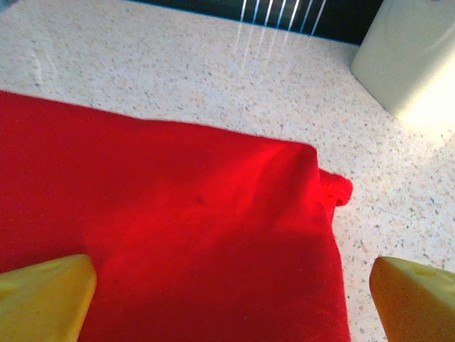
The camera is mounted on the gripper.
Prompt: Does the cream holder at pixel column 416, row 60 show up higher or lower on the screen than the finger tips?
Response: The cream holder at pixel column 416, row 60 is higher in the image.

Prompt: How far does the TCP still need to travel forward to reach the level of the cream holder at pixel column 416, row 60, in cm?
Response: 21.6cm forward.

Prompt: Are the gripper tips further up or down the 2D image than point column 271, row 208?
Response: The gripper tips are further down in the 2D image.

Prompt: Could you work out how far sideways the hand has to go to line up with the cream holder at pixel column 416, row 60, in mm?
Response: My estimate is 175mm right.

